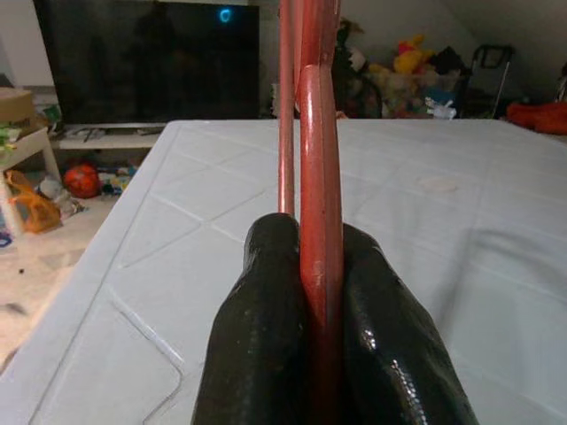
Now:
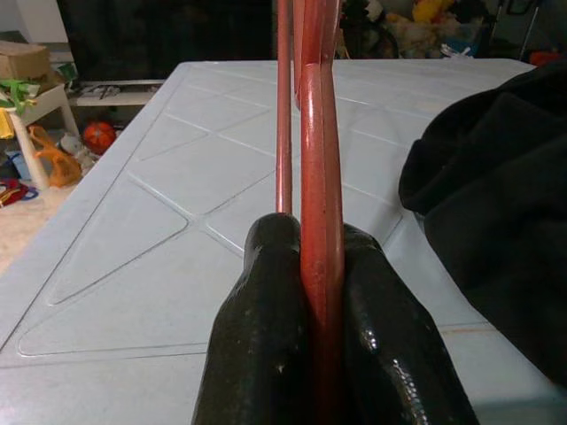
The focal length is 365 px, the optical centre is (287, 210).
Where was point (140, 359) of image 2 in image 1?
out of view
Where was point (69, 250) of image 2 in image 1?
out of view
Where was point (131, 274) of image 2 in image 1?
out of view
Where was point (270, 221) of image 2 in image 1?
on the gripper
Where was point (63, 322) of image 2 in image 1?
out of view
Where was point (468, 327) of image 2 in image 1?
out of view
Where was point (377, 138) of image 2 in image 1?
[382, 235]
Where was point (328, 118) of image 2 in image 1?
on the gripper
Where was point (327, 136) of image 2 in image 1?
on the gripper
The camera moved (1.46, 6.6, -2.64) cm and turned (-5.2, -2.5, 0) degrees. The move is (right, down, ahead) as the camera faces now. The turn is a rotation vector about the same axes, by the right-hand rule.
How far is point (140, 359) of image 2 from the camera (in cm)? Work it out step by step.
Match in image 1: out of view, so can't triangulate
Depth by eye ≈ 14.1 cm
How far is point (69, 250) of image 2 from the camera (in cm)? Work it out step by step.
Match in image 1: out of view, so can't triangulate
Depth by eye ≈ 20.1 cm
